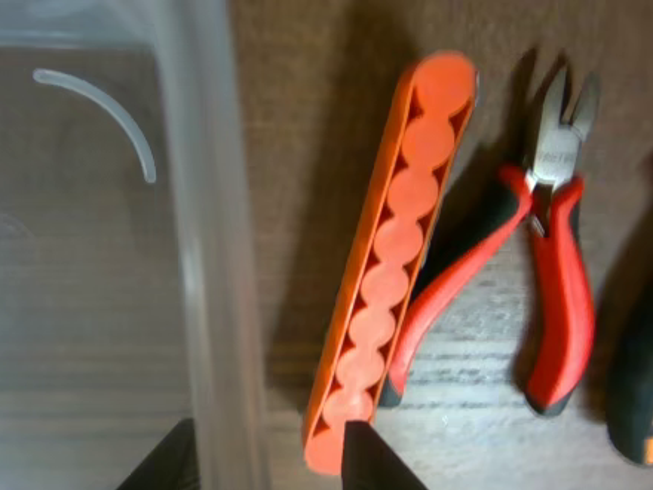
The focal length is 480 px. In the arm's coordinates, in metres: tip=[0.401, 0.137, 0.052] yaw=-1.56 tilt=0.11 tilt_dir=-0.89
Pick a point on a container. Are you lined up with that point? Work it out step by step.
Container: pixel (27, 299)
Going straight down, the gripper lands at: (252, 309)
Offset right in the picture: about -0.069 m
Offset up in the picture: about 0.006 m
Picture right, in the arm's axes = (cos(yaw), sin(yaw)) = (cos(-1.56), sin(-1.56)) = (0.011, -1.000)
Picture up, in the arm's axes = (-sin(yaw), cos(yaw)) = (1.000, 0.011)
Move = offset right * picture right + offset up * picture up = -0.069 * (0.011, -1.000) + 0.006 * (1.000, 0.011) = (0.005, 0.069) m
Goal = tip + move = (0.401, 0.137) + (0.005, 0.069) = (0.406, 0.206) m
Distance to move = sqrt(0.005^2 + 0.069^2) = 0.069 m
Lined up (within 0.02 m)? 0.069 >= 0.02, so no
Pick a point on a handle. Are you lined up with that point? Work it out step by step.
Handle: pixel (453, 266)
Going straight down, the gripper lands at: (252, 309)
Offset right in the picture: about 0.056 m
Offset up in the picture: about 0.017 m
Picture right, in the arm's axes = (cos(yaw), sin(yaw)) = (cos(-1.56), sin(-1.56)) = (0.011, -1.000)
Picture up, in the arm's axes = (-sin(yaw), cos(yaw)) = (1.000, 0.011)
Move = offset right * picture right + offset up * picture up = 0.056 * (0.011, -1.000) + 0.017 * (1.000, 0.011) = (0.018, -0.056) m
Goal = tip + move = (0.401, 0.137) + (0.018, -0.056) = (0.419, 0.081) m
Distance to move = sqrt(0.018^2 + (-0.056)^2) = 0.059 m
Lined up (within 0.02 m)? 0.059 >= 0.02, so no
